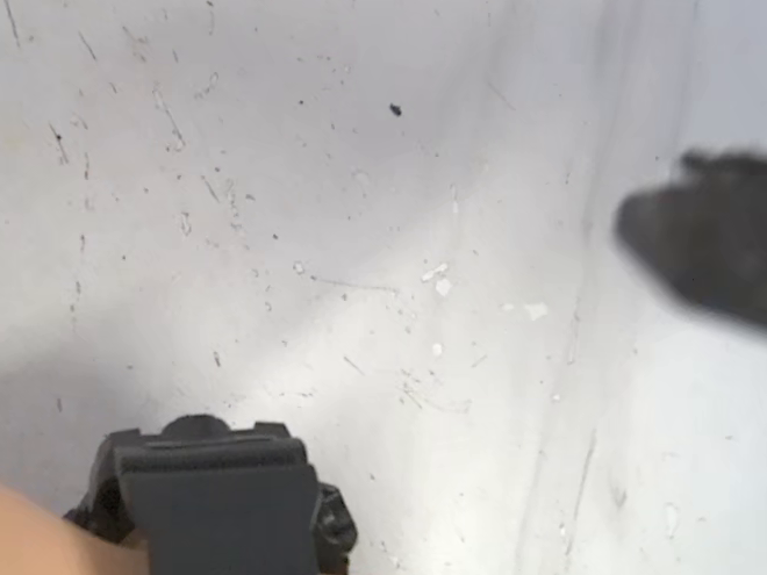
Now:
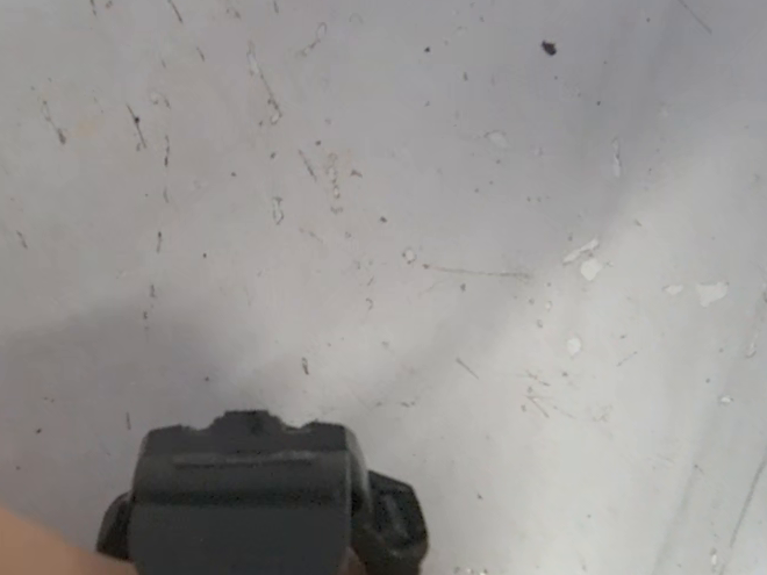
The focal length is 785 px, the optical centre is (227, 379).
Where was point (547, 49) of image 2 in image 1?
[395, 110]
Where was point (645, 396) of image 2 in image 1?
[496, 393]
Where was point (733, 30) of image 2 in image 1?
[530, 110]
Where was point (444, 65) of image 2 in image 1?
[316, 115]
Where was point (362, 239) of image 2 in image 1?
[258, 252]
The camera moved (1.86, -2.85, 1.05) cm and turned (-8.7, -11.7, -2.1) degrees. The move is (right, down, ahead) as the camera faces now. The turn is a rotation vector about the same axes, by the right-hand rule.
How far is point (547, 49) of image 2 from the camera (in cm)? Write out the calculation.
Same point in image 1: (395, 110)
Lens distortion: small, but non-square pixels can throw off triangulation
Depth ≈ 19.0 cm
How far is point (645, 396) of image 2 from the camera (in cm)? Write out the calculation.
Same point in image 1: (496, 393)
Lens distortion: small
With the camera's turn undone = (496, 393) rotated by (8.7, 11.7, 2.1) degrees = (697, 282)
Disparity in y = 282 - 396 = -114 px
Pixels from centre = 282 - 379 = -97 px
Depth = (focal length × move down - pixels from centre × move ahead) / disparity = (785 × (-2.85) - (-97) × 1.05) / (-114) = (-2237.25 - (-101.85)) / (-114) = -2135.4 / (-114) = 18.7 cm
